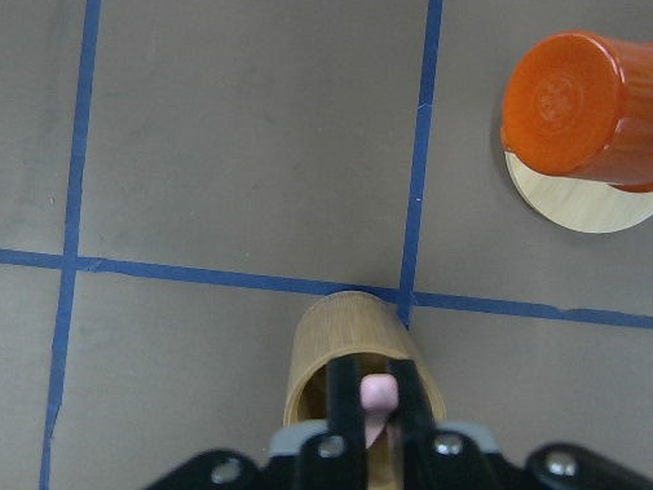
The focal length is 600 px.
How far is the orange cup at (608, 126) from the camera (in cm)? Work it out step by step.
Real span ≈ 6.1 cm
Endpoints: (600, 180), (623, 42)
Span in the image = sqrt((623 - 600)^2 + (180 - 42)^2) = 140 px
Distance = focal length * real span / span in the image = 600 * 6.1 / 140 = 26.1 cm
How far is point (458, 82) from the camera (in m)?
0.422
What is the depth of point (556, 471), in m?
0.103
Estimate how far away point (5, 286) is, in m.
0.420
